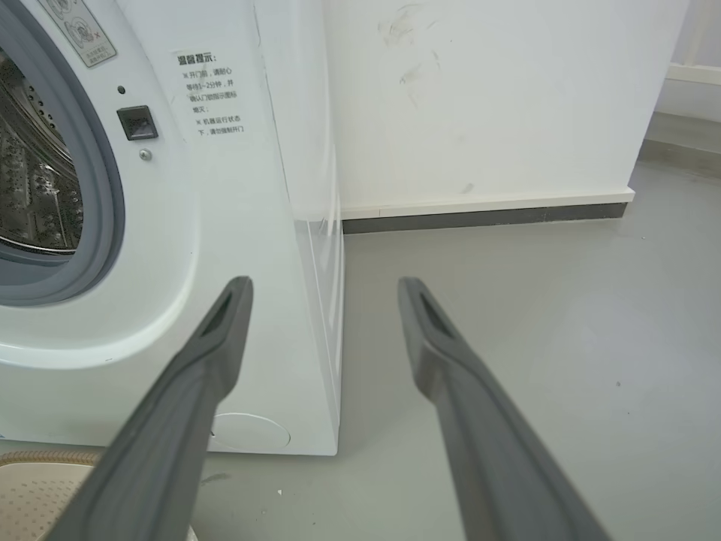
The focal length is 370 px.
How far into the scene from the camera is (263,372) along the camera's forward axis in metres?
0.38

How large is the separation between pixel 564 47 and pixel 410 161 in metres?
0.35

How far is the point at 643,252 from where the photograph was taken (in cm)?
84.8

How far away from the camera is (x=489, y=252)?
888mm

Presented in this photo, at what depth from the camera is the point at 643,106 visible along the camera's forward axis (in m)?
0.79

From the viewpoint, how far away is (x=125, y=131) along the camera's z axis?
23.8cm

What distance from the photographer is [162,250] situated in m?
0.30

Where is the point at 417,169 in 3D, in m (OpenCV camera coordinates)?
(0.131, -0.237, 0.880)

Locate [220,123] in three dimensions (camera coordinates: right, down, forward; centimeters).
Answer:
(-8.8, -9.2, 22.1)

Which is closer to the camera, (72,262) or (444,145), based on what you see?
(72,262)

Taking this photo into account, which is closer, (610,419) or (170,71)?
(170,71)

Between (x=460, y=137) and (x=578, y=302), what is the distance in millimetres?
412

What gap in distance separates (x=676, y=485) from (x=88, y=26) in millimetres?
761

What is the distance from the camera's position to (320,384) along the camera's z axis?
0.40 m

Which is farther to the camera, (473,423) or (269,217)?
(269,217)

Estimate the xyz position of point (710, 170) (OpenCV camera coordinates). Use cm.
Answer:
(97.3, -28.0, 109.1)

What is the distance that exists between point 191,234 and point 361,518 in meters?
0.41

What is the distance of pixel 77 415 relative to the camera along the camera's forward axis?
0.45 metres

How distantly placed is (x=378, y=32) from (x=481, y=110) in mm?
265

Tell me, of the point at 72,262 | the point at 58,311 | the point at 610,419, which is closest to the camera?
the point at 72,262

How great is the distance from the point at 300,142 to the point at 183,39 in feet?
0.36

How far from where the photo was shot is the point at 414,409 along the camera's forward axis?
587 millimetres

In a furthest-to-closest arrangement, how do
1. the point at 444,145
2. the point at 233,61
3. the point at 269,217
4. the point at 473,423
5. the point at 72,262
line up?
the point at 444,145 > the point at 72,262 > the point at 269,217 > the point at 233,61 > the point at 473,423
